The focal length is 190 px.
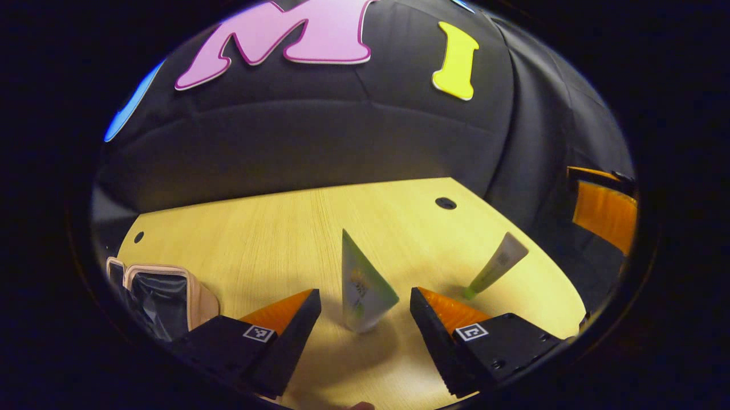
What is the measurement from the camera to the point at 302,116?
0.264 meters

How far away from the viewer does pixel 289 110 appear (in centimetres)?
24.9

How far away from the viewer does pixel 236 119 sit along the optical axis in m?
0.227

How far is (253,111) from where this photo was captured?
0.227 m

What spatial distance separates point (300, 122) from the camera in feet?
0.888
